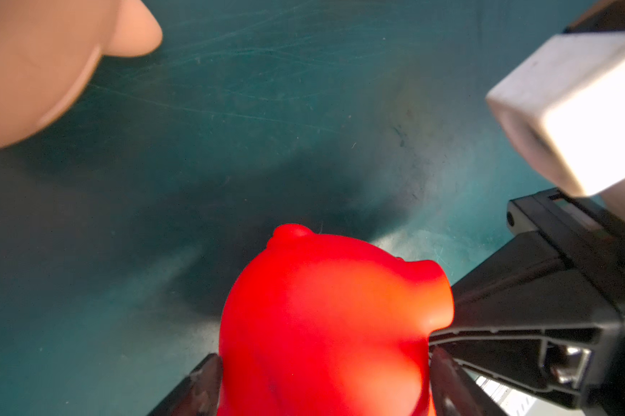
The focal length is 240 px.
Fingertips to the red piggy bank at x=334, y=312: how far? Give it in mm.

About 17 millimeters

